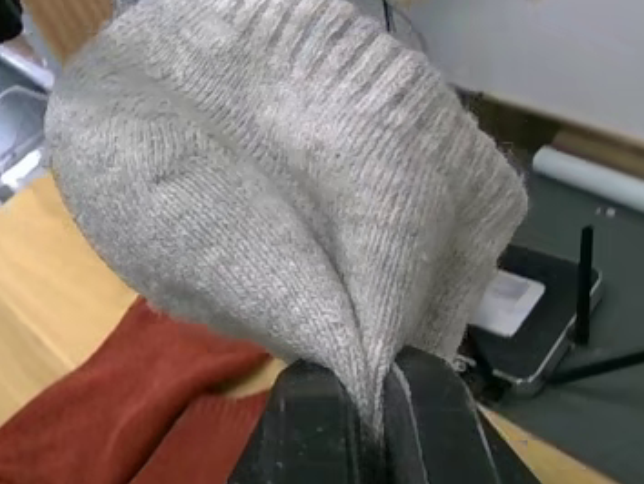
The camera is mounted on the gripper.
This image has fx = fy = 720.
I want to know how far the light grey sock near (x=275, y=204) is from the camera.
10.5 cm

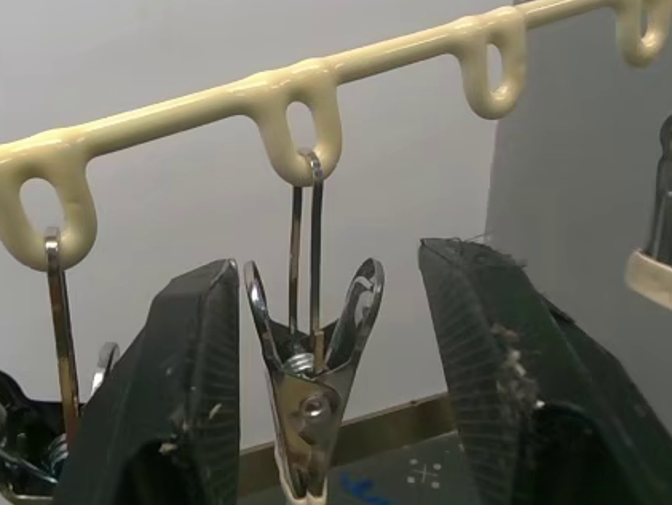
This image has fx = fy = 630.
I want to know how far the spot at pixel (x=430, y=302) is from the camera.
10.5 cm

